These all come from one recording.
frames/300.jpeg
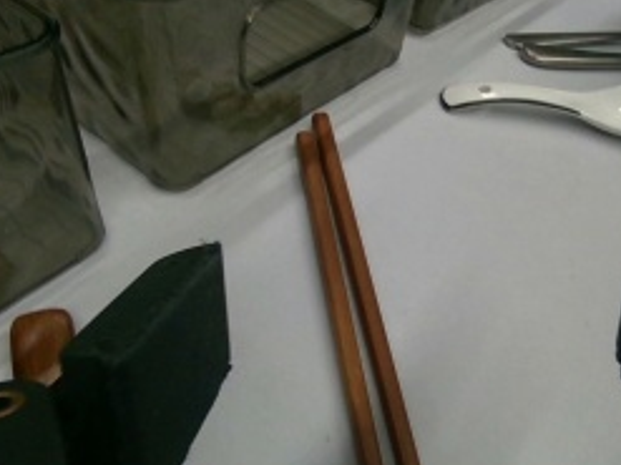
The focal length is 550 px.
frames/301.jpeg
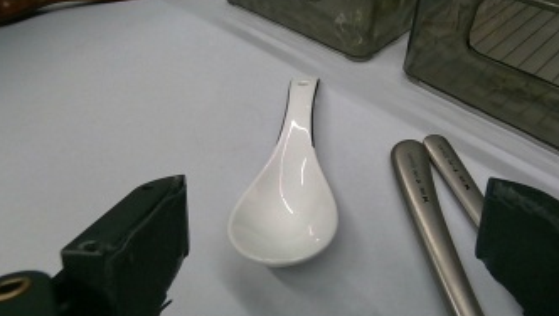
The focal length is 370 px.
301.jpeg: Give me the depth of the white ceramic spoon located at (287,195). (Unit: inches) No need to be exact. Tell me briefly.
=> I'd say 7 in.
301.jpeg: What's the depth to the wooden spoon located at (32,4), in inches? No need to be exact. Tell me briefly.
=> It's roughly 13 in from the lens.
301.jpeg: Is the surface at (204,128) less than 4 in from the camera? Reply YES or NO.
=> NO.
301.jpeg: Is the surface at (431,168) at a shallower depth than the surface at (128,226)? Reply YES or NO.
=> NO.
